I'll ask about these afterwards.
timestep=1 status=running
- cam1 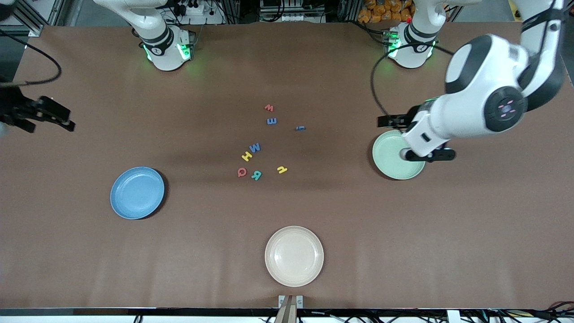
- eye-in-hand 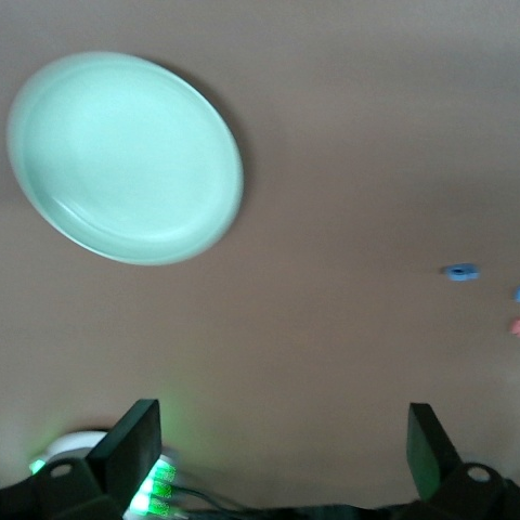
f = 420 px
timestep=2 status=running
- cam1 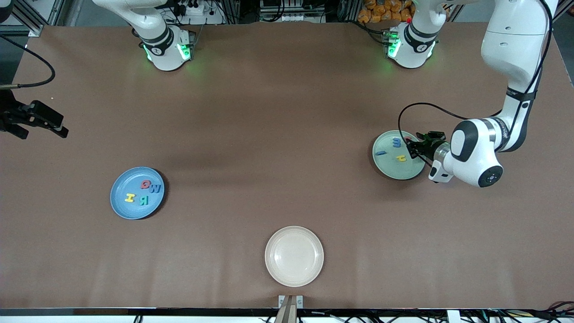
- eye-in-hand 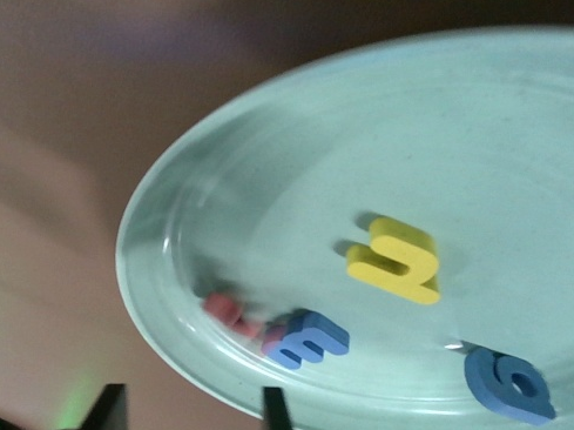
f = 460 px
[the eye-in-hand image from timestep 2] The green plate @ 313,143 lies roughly 10.6 cm from the fingertips.
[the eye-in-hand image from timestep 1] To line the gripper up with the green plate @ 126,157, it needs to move 16.9 cm to the left.
